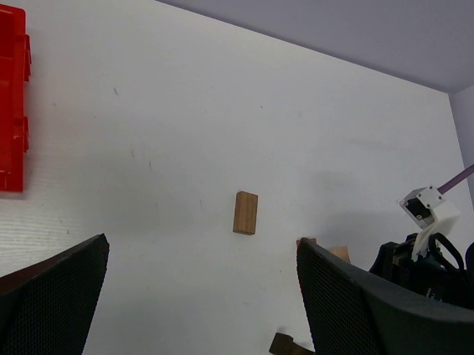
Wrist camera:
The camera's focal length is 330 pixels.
Would the gripper still be short of the dark brown block @ [244, 219] after advancing 16 inches in the direction it points?
A) No B) Yes
=> A
What lateral offset do the fingertips have to make up to be aligned with the dark brown block @ [244, 219]?
A) 1.9 inches to the left B) 1.9 inches to the right
=> B
